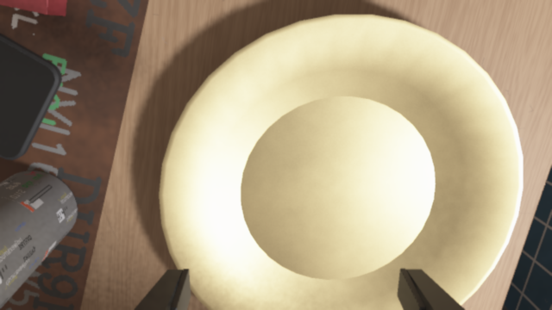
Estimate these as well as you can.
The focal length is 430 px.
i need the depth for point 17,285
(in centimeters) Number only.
22.4
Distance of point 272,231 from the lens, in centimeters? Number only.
31.1
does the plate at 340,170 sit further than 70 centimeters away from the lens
No.
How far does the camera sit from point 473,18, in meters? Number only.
0.280
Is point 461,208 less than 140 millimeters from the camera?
No.
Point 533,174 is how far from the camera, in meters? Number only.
0.315
